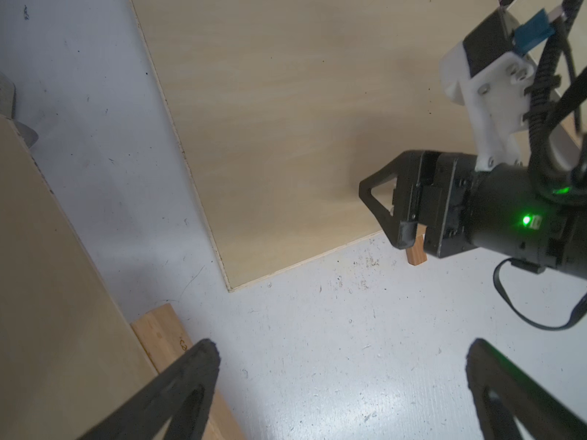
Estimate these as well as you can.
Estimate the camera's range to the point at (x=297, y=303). Around 25.9 cm.
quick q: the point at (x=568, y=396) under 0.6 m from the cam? yep
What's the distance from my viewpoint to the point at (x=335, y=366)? Approximately 25.0 cm.
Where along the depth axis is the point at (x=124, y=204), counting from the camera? I'd estimate 25.6 cm.
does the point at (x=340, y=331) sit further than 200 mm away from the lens yep
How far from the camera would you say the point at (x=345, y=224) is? I'd estimate 28.7 cm.
